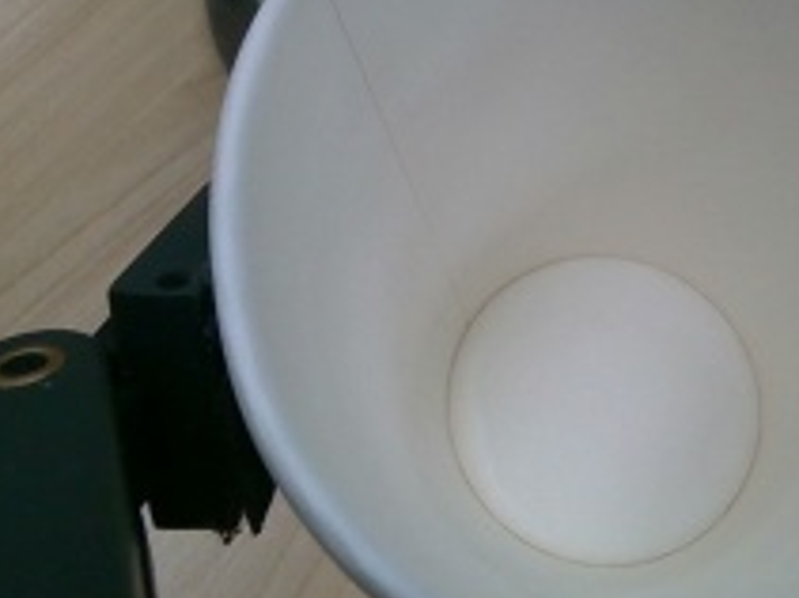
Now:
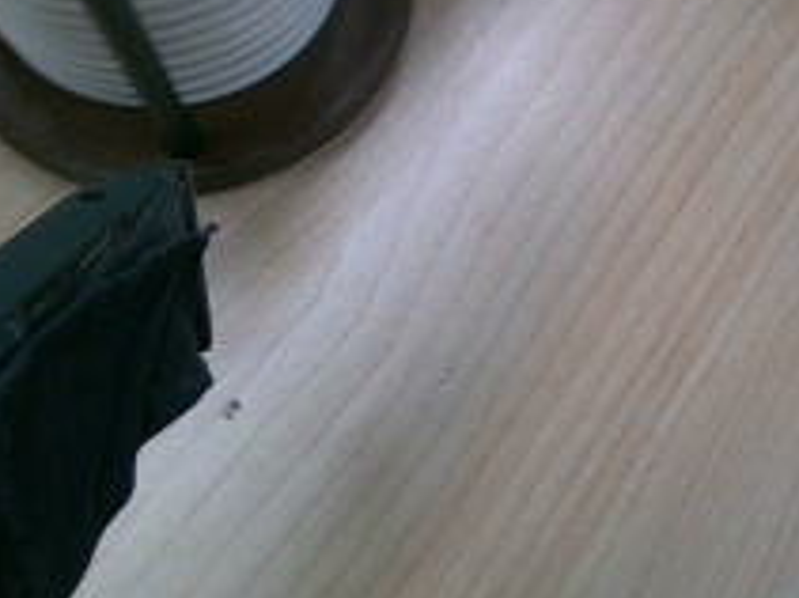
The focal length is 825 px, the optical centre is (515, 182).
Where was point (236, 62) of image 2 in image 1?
hidden
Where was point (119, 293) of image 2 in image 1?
on the gripper
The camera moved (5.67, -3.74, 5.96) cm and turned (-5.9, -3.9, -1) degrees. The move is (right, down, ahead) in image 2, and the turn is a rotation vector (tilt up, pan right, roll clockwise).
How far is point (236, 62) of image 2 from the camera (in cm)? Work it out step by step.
In image 1: hidden, so can't triangulate
Depth ≈ 16.8 cm
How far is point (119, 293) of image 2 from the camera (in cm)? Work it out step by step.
In image 1: it moves with the camera, so can't triangulate
Depth ≈ 7.3 cm
